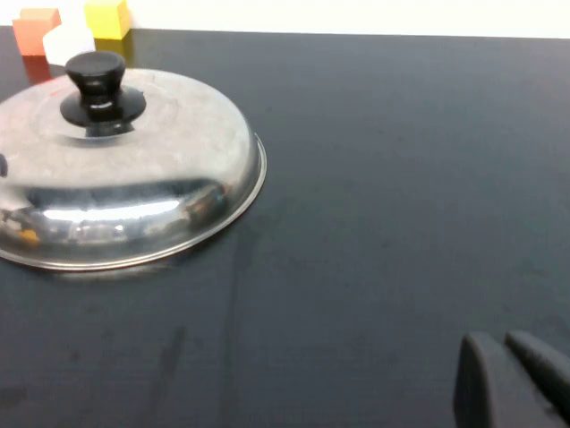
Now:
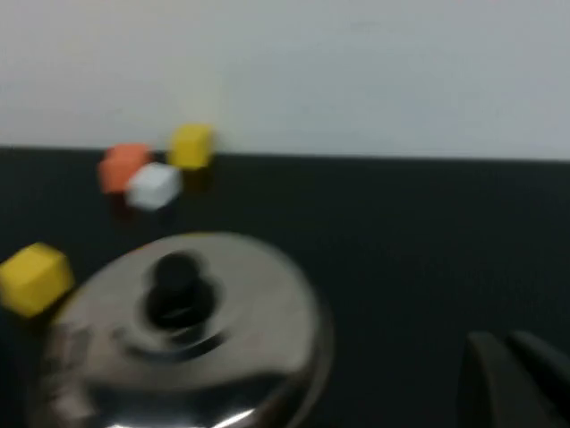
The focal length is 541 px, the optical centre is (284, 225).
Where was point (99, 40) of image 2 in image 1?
out of view
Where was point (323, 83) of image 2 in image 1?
out of view
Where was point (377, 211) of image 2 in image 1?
[306, 69]
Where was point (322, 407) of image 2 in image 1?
[257, 208]
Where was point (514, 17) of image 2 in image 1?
out of view
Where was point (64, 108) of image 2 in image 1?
out of view
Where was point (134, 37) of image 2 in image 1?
out of view
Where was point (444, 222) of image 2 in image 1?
[372, 74]
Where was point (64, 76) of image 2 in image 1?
out of view
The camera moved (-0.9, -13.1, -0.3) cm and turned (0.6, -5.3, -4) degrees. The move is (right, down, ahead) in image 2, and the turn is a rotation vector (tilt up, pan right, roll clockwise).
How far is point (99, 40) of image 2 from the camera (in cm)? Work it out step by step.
Match in image 1: out of view, so can't triangulate
Depth ≈ 57.1 cm
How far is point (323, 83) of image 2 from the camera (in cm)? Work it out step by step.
Match in image 1: out of view, so can't triangulate
Depth ≈ 56.9 cm
